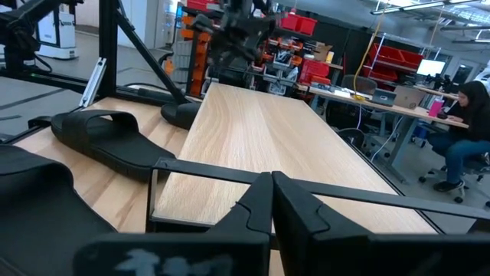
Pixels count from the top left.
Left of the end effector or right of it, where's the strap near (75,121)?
left
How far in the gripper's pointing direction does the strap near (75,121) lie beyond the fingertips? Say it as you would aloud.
thirty centimetres
